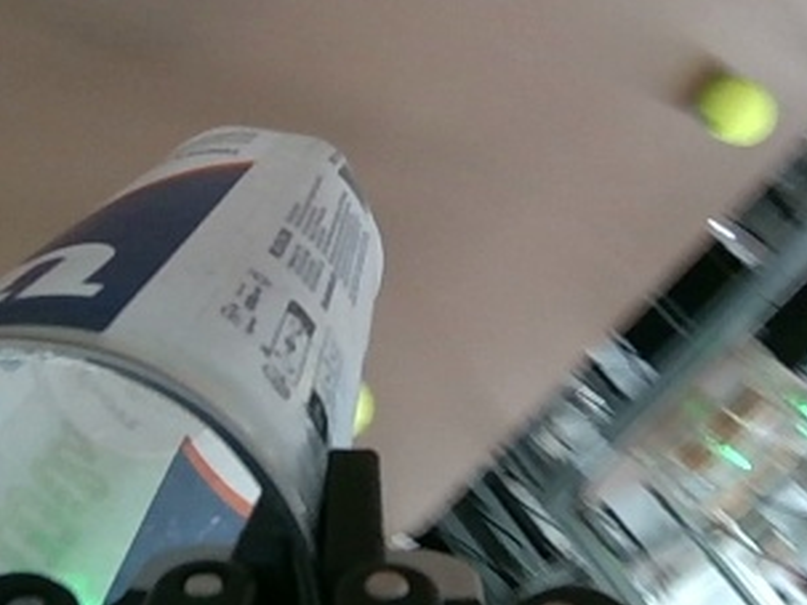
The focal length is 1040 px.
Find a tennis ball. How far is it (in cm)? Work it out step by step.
Position in the image: (739, 107)
Edge pixels: (699, 110), (776, 110)
Size in the image = 776 - 699 = 77 px
Actual size ≈ 7.4 cm
Distance = focal length × actual size / size in the image = 1040 × 7.4 / 77 = 99.9 cm
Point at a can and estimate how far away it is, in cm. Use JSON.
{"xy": [153, 379], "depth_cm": 13.2}
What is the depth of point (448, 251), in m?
0.945
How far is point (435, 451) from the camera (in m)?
1.320
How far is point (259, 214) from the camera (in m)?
0.184
